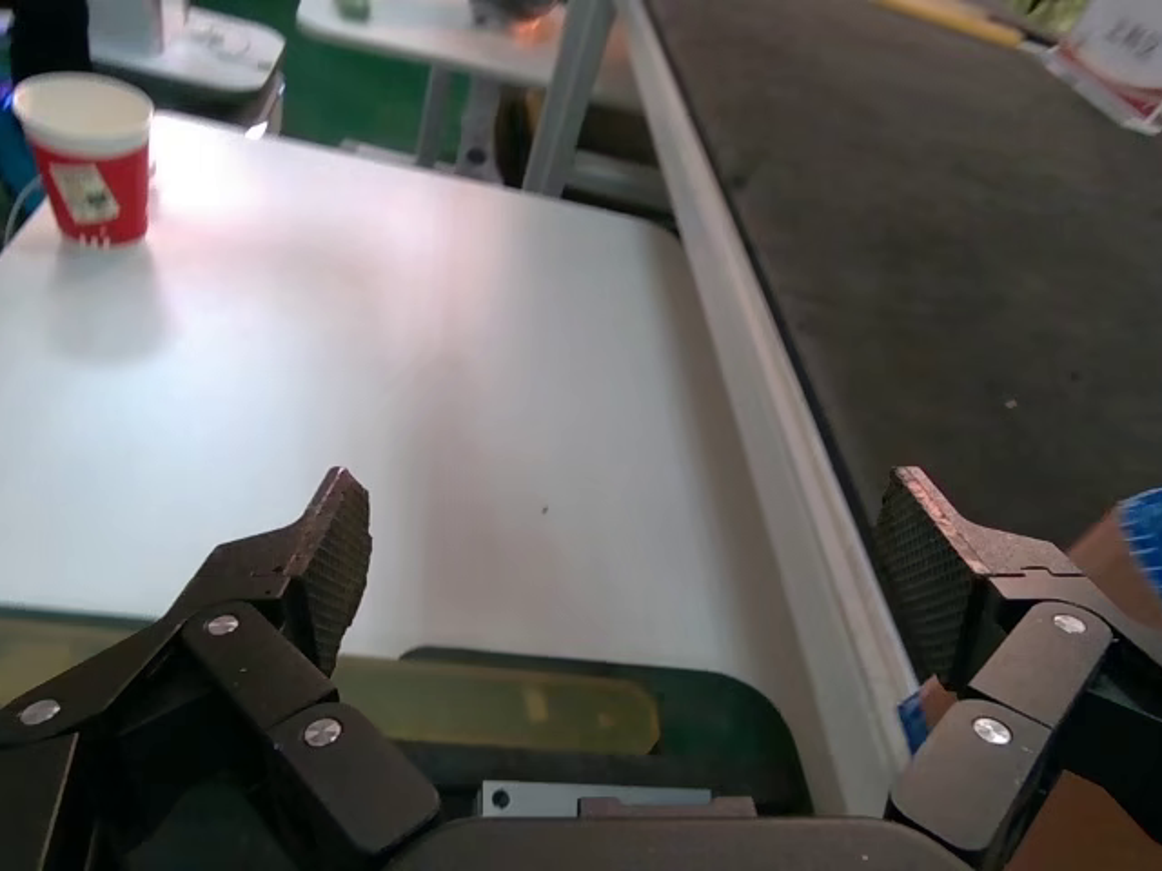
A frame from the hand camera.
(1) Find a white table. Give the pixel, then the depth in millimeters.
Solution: x=340, y=363, 585 millimetres
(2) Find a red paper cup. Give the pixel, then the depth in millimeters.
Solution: x=93, y=153, 546 millimetres
